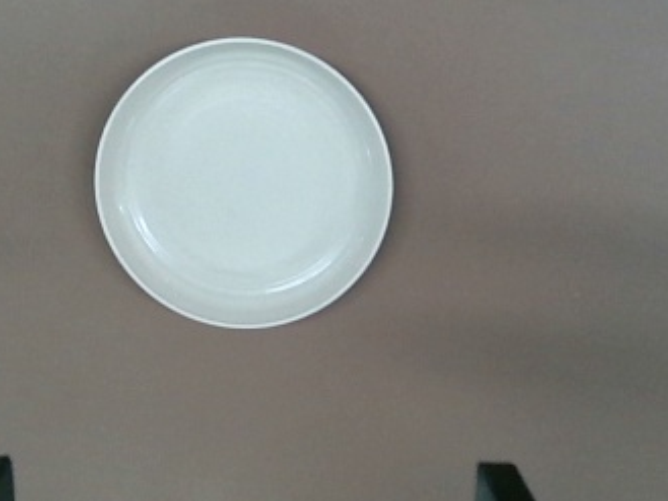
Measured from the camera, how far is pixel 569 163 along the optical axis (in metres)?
0.546

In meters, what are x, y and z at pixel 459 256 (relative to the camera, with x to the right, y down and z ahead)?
(0.089, 0.004, 0.564)

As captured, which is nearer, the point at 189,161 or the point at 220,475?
the point at 189,161

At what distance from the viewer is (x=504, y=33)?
0.519m

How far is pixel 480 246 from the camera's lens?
0.563 meters

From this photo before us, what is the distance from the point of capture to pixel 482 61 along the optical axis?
524mm

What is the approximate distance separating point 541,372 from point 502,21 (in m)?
0.256

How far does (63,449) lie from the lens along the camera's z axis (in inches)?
23.78

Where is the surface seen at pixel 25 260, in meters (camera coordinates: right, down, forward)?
(-0.223, 0.007, 0.560)

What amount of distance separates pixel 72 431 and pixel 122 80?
10.64 inches

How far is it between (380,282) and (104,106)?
9.05 inches

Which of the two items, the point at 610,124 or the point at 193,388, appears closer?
the point at 610,124

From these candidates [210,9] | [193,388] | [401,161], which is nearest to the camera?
[210,9]

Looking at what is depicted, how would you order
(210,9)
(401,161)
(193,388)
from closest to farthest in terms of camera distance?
(210,9)
(401,161)
(193,388)

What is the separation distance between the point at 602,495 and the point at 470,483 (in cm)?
10.2

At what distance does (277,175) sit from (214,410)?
0.188m

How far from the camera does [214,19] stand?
51.3cm

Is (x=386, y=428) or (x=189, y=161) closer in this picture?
(x=189, y=161)

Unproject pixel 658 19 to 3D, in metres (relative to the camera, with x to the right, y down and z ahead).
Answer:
(0.216, -0.154, 0.519)

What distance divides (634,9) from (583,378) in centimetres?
26.5

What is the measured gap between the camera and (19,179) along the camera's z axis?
54.2 centimetres

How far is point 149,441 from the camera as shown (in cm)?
60.3

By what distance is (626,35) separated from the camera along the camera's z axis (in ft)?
1.710
